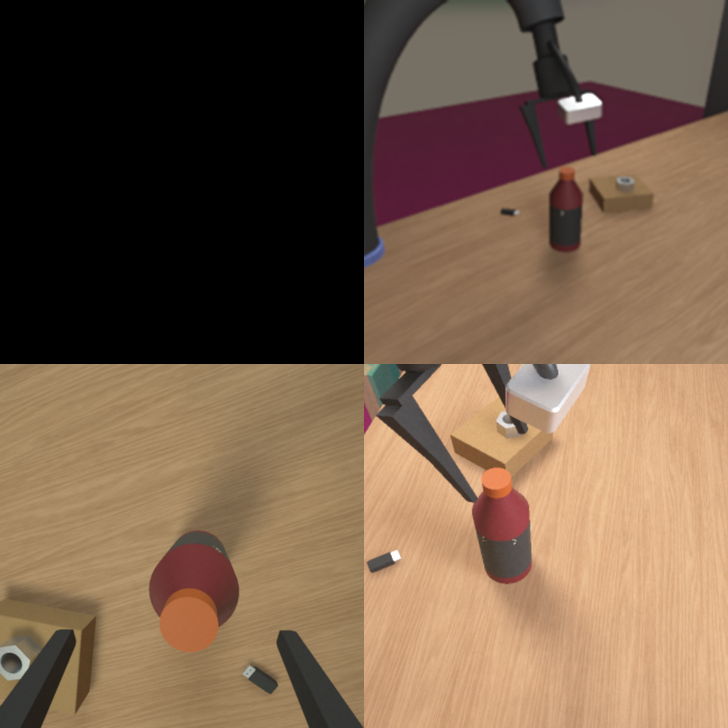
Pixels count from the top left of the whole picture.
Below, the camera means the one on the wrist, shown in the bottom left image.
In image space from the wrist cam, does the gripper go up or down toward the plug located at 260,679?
Down
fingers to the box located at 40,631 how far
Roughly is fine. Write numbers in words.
Two hundred thirty-five millimetres
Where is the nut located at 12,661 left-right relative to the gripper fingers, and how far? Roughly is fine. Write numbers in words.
One hundred eighty-six millimetres to the left
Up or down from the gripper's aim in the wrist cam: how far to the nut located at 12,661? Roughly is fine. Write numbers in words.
One hundred fifty-nine millimetres down
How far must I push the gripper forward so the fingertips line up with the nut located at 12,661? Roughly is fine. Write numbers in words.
One hundred six millimetres
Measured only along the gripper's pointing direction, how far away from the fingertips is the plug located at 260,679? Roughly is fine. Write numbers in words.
One hundred three millimetres
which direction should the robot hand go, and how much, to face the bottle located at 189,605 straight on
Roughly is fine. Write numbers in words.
Six millimetres to the right, one millimetre up
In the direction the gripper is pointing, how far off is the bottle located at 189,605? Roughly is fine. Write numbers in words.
Eighteen millimetres
